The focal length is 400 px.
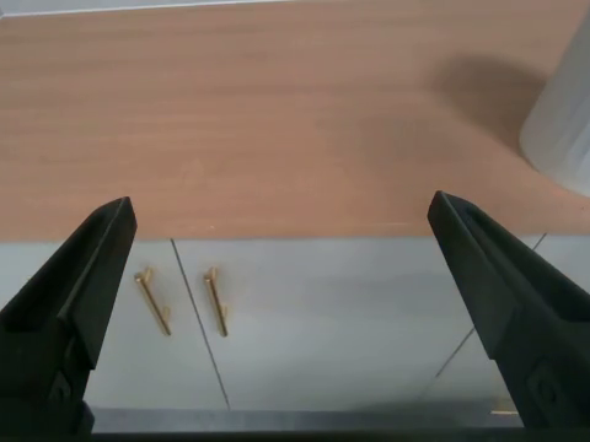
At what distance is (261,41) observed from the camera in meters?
0.637

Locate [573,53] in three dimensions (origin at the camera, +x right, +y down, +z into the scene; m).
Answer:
(0.258, -0.156, 0.391)

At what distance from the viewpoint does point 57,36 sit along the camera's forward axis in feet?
2.091

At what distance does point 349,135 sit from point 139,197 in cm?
24.8

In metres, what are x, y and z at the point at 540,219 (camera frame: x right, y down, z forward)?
(0.234, -0.002, 0.400)

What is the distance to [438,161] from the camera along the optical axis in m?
0.449

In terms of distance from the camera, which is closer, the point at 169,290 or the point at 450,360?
the point at 169,290

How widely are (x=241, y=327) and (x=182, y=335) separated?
101 millimetres

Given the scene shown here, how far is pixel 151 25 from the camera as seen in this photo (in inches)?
26.53

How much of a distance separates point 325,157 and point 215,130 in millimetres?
136

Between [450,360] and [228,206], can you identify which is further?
[450,360]

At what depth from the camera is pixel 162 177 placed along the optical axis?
410mm

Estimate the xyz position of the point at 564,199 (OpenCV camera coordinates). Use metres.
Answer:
(0.269, -0.021, 0.418)

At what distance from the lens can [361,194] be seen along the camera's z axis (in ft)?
1.332

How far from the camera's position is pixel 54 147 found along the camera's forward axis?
0.439 m

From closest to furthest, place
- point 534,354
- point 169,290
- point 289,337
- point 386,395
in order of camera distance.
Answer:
point 534,354, point 169,290, point 289,337, point 386,395

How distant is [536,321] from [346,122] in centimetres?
43.4

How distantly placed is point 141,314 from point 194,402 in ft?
1.648

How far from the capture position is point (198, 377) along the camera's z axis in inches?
30.20

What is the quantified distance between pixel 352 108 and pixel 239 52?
219 mm

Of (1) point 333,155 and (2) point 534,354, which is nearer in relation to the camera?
(2) point 534,354

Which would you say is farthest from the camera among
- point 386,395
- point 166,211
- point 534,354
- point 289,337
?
point 386,395

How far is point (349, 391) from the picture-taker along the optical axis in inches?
34.01
